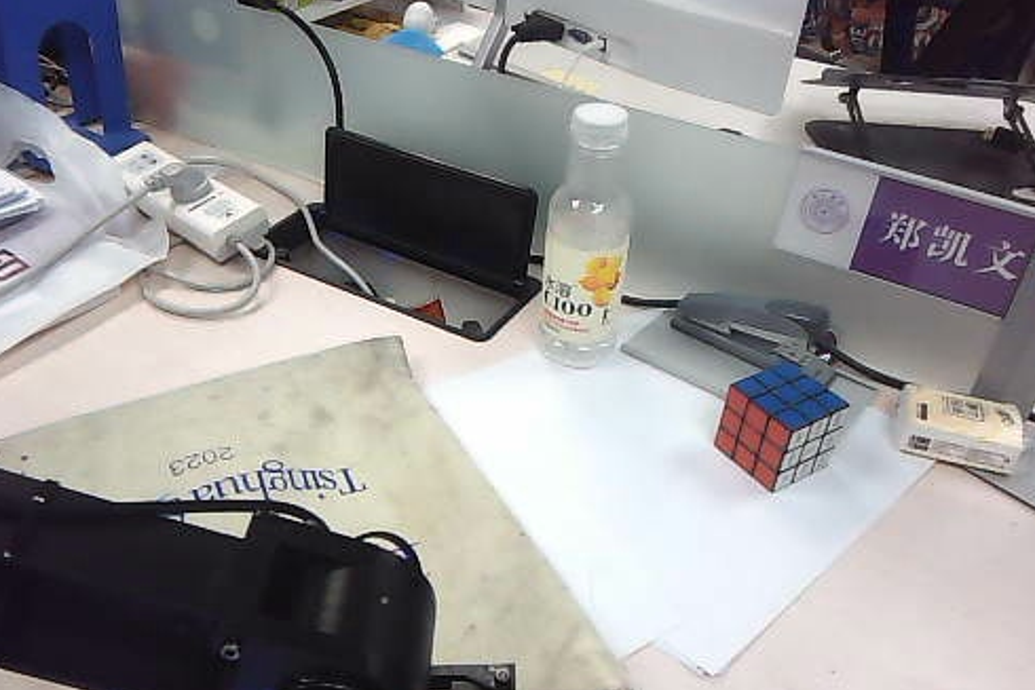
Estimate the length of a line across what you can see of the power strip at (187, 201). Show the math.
True span: about 6.3 cm
Edge pixels: (169, 229), (205, 175)
Apparent span = sqrt((205 - 169)^2 + (229 - 175)^2) = 65 px
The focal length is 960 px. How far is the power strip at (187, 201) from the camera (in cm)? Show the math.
Distance from the camera = focal length * true span / apparent span = 960 * 6.3 / 65 = 93.0 cm
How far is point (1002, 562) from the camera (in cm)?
62.6
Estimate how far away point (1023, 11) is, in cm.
149.8
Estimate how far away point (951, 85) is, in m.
1.029
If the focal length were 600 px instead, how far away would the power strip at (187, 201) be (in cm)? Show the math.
Distance from the camera = focal length * true span / apparent span = 600 * 6.3 / 65 = 58.2 cm
